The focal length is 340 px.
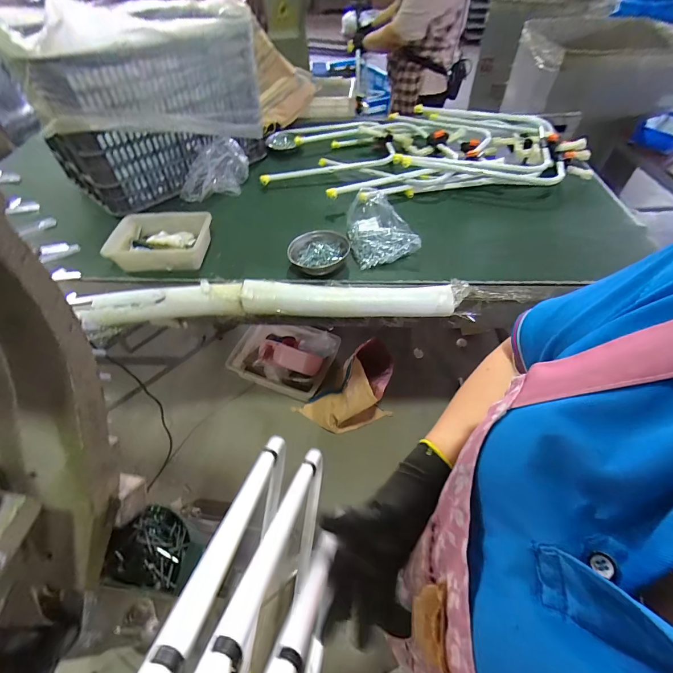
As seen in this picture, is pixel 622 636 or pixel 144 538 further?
pixel 144 538

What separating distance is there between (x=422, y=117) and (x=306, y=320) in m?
1.15

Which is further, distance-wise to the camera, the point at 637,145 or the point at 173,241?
the point at 637,145

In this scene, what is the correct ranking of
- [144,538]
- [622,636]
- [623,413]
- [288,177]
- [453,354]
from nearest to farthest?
[622,636] → [623,413] → [144,538] → [288,177] → [453,354]

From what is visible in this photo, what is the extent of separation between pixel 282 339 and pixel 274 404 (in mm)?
370

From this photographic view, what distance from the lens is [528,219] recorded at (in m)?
1.00

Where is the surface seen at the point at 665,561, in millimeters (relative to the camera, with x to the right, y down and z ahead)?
(133, 90, 136)

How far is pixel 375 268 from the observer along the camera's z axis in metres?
0.86

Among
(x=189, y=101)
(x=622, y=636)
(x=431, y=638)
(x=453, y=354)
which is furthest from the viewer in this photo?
(x=453, y=354)

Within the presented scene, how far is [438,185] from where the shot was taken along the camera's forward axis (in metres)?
1.14

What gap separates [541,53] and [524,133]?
1251mm

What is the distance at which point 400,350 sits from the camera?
5.946 ft

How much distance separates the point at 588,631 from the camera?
0.485 feet

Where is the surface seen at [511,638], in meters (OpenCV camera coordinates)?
(0.083, 0.143, 0.160)

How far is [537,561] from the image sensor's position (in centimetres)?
16.9

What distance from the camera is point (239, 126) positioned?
1081mm

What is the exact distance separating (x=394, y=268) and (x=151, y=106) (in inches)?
30.34

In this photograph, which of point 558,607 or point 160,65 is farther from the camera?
point 160,65

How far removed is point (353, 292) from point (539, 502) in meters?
0.65

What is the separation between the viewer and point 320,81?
1.47 meters

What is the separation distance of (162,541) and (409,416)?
1228 millimetres

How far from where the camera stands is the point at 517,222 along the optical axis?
991 millimetres

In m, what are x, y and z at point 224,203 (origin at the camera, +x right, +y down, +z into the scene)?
(-0.369, -0.439, 1.114)
